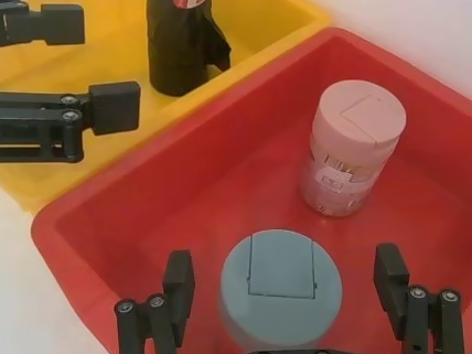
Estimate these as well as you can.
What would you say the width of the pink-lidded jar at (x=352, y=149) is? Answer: The breadth of the pink-lidded jar at (x=352, y=149) is about 47mm.
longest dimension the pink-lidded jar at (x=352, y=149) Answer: Taking its longest dimension, the pink-lidded jar at (x=352, y=149) measures about 87mm.
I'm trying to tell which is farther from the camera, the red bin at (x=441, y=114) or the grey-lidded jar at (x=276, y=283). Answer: As for the red bin at (x=441, y=114) and the grey-lidded jar at (x=276, y=283), the farther away is the red bin.
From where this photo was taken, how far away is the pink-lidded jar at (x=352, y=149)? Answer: Along the camera's viewing axis, the pink-lidded jar at (x=352, y=149) is 234mm out.
